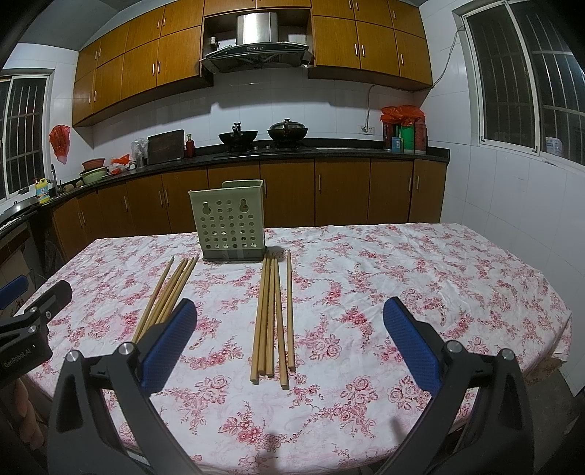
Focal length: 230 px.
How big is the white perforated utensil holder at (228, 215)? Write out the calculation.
True size ≈ 15.7 cm
Opposite edges: (225, 181), (228, 260)
Size in the image = √((228 − 225)² + (260 − 181)²) = 79 px
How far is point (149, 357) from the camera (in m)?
0.064
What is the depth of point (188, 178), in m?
1.483
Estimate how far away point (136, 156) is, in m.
1.774
